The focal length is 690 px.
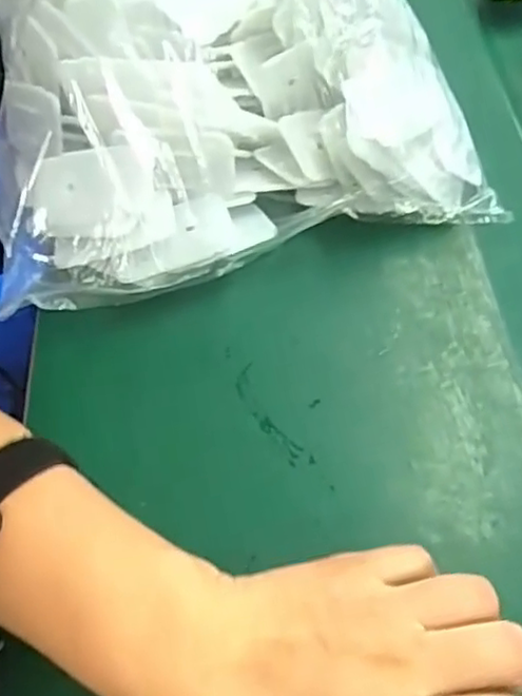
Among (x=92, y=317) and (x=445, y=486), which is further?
(x=92, y=317)

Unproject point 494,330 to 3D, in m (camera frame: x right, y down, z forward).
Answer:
(0.119, -0.009, 0.356)

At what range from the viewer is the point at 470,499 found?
0.318m

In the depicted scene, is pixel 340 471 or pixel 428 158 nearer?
pixel 340 471

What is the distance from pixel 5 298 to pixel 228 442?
13.6 centimetres

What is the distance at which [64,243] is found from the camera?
1.187 feet

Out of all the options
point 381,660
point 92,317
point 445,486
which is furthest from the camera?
point 92,317

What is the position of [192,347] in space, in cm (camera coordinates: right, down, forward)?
(-3.6, -0.1, 36.4)

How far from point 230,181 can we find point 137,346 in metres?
0.108

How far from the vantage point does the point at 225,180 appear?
0.386 metres

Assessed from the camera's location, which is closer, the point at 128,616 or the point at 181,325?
the point at 128,616

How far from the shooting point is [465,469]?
0.324 meters

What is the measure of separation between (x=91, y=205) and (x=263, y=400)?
0.138 m

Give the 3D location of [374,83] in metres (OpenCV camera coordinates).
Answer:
(0.061, -0.141, 0.360)

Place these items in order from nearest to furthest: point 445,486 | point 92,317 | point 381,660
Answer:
1. point 381,660
2. point 445,486
3. point 92,317

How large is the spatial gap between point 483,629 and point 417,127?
244 millimetres

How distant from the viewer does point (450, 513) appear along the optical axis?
31.6 centimetres

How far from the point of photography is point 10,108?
0.399 m

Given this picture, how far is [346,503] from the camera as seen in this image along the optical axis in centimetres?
32.4

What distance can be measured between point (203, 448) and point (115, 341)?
0.074m

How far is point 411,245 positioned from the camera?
382 mm

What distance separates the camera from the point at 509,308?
0.362 metres

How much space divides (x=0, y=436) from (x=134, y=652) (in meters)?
0.103
